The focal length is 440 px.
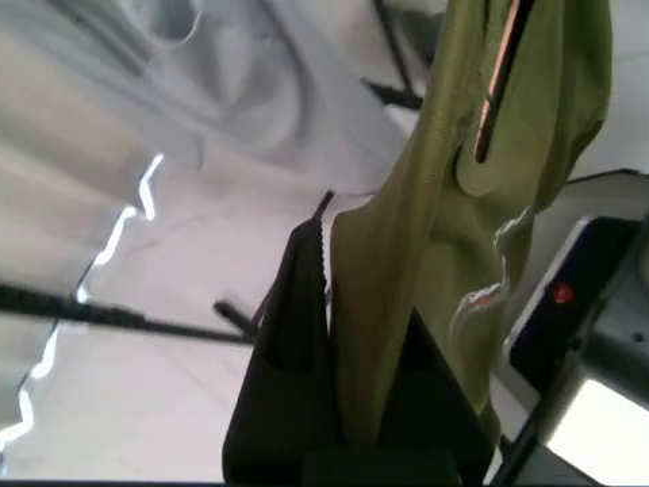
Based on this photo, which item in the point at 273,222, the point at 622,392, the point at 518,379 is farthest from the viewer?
the point at 273,222

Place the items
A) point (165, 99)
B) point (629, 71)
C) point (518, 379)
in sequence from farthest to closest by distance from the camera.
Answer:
1. point (629, 71)
2. point (518, 379)
3. point (165, 99)

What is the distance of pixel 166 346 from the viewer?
125.2cm

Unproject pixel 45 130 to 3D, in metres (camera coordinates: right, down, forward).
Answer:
(-0.736, -0.299, 1.098)

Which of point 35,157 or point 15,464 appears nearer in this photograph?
point 35,157

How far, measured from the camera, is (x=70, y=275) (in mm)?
1374

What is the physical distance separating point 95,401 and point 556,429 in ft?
4.488

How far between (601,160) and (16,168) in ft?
4.551

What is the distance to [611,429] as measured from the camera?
0.870 feet

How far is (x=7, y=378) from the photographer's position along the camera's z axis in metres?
1.342

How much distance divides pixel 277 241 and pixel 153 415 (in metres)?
0.610

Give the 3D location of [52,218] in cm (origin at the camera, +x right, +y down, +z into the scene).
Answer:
(-80.2, -7.3, 122.8)

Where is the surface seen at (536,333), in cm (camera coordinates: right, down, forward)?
(32.5, 13.9, 69.6)

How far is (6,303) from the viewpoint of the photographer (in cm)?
49.5

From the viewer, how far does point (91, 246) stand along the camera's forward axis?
1.387 metres

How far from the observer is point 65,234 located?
1.288m

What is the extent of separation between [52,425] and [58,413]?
43 mm

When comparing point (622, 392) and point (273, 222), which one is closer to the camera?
point (622, 392)

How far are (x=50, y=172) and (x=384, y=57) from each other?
983 mm

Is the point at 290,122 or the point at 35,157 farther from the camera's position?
the point at 35,157

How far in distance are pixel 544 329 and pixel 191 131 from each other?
2.046 ft

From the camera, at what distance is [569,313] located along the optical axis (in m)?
0.685

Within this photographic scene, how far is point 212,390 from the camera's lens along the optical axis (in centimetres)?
116.4
